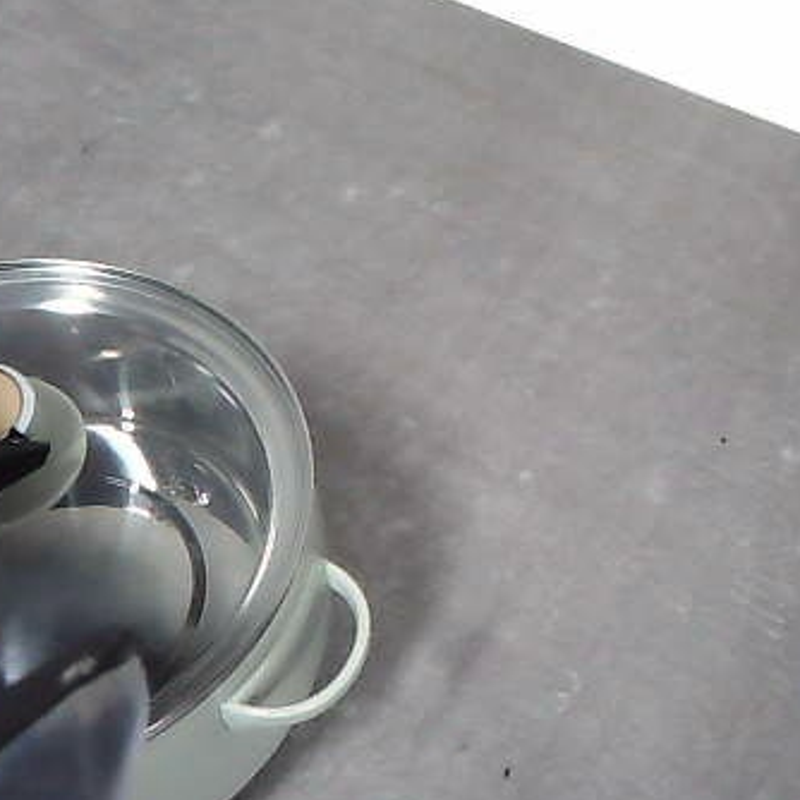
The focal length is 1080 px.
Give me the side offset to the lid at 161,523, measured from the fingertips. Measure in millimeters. left 162 mm
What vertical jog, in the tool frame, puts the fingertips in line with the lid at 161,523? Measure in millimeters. down 164 mm
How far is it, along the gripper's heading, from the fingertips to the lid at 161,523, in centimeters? 38.6 cm
